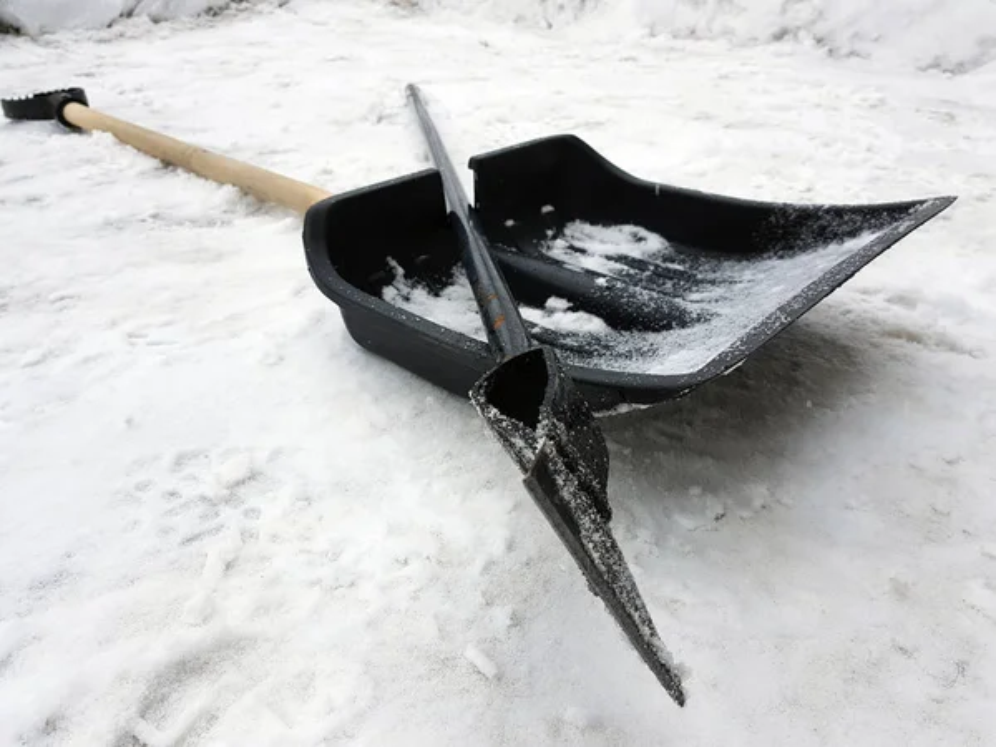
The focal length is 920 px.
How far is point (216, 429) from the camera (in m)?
0.614
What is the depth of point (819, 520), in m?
0.512
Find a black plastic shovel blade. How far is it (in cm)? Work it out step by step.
Location: (570, 266)
Opposite edges: (311, 266), (933, 216)
Size in the image = sqrt((933 - 311)^2 + (266 - 216)^2) = 624 px
Actual size: about 47.0 cm
Distance from the camera = focal length * actual size / size in the image = 920 * 47.0 / 624 = 69.3 cm
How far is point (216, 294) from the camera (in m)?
0.792
